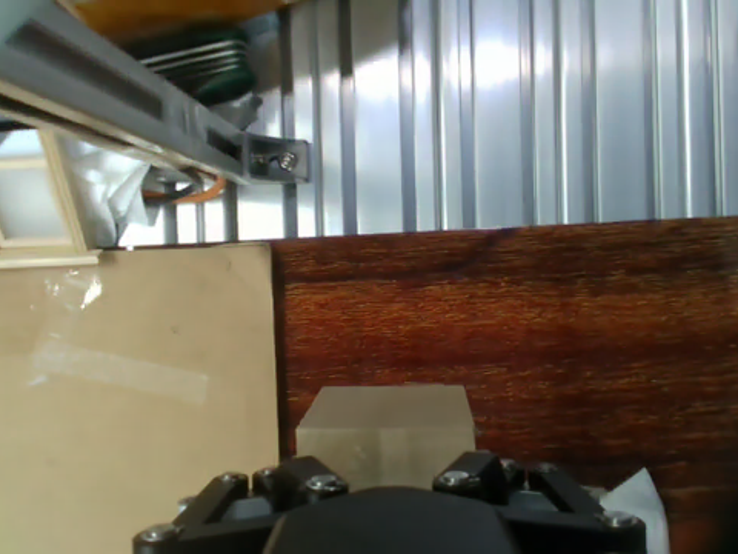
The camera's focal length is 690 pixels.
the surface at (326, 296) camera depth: 46.1 cm
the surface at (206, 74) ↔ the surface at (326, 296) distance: 15.7 cm
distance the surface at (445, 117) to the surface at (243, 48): 13.4 cm
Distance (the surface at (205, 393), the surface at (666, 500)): 30.9 cm
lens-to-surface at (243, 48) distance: 43.6 cm
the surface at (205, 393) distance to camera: 46.3 cm
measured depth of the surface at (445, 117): 45.5 cm
